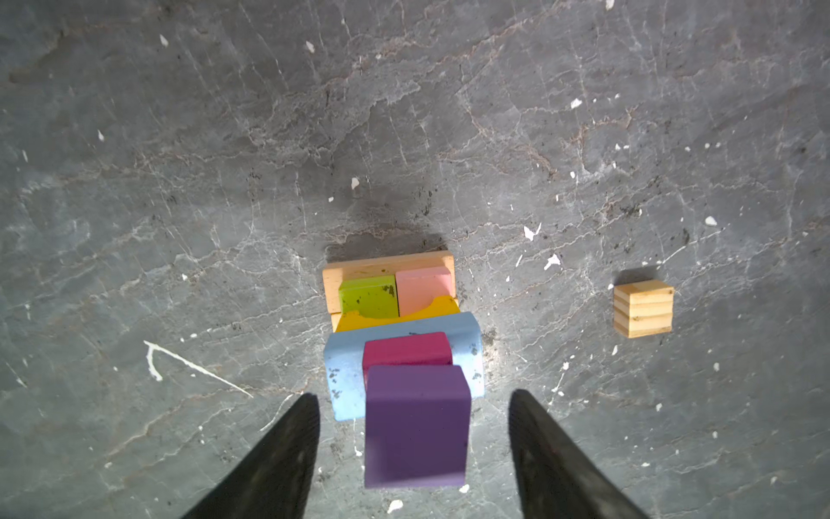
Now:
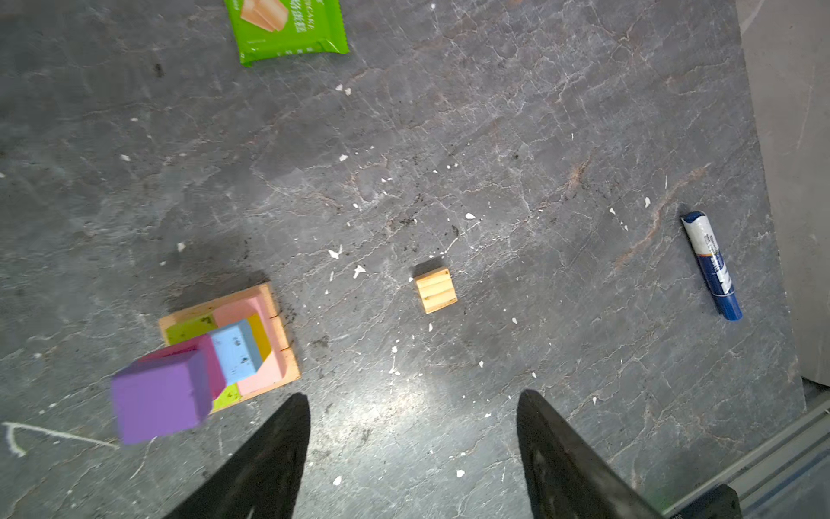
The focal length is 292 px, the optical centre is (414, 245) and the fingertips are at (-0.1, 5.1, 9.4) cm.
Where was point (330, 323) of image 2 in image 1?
[501, 317]
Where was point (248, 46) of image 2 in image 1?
out of view
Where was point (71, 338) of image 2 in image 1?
[220, 266]
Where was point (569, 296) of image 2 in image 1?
[794, 353]
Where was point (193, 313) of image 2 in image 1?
[364, 272]
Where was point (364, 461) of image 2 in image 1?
[498, 476]
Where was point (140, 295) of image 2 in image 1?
[299, 233]
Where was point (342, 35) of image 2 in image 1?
out of view
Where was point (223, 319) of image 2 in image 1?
[407, 291]
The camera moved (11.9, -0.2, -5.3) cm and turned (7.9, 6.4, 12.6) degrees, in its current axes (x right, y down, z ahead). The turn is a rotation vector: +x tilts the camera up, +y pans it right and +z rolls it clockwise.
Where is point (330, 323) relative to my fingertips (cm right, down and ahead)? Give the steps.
Match in image 1: (501, 317)
Lens distortion: small
Corrected for the turn = (501, 317) rotated by (-7.9, -6.4, -12.6) degrees = (487, 341)
Shift in x = 487 - 330 = 157 px
Pixels from centre = 487 - 414 = 73 px
Depth = (focal length · move right - pixels from centre · move ahead) / shift = (292 · 11.9 - 73 · (-5.3)) / 157 = (3474.8 - (-386.9)) / 157 = 3861.7 / 157 = 24.6 cm
Right of the camera ≈ -7.1 cm
Down from the camera ≈ 6.2 cm
From the fingertips = (right, down, depth) - fingertips = (-7.1, 6.2, 24.6) - (-0.1, 5.1, 9.4) = (-7.0, 1.1, 15.2) cm
Would closing now pinch that exact spot? no
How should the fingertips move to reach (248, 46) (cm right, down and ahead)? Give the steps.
Match in image 1: out of view, so can't triangulate
Estimated depth ≈ 21.6 cm
Right of the camera ≈ -12.3 cm
Down from the camera ≈ -13.8 cm
From the fingertips = (right, down, depth) - fingertips = (-12.3, -13.8, 21.6) - (-0.1, 5.1, 9.4) = (-12.2, -18.9, 12.2) cm
Would closing now pinch that exact spot? no
